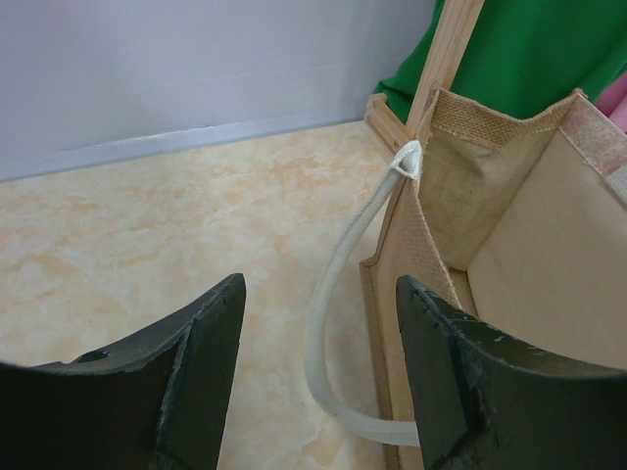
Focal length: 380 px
Q1. To get the pale strap at (382, 435) onto the canvas bag at (510, 225), is the required image direction down or up?
A1. up

Q2. From the camera's perspective, does the hand sit right or left of the canvas bag at (510, 225)?
A2. left

Q3. Left or right: which way does the pale strap at (382, 435) travel to reach the canvas bag at (510, 225) in this shot?
A3. right

Q4. In camera depth, does carrying the pale strap at (382, 435) to the canvas bag at (510, 225) take it farther from the lens or closer to the lens?
A4. farther

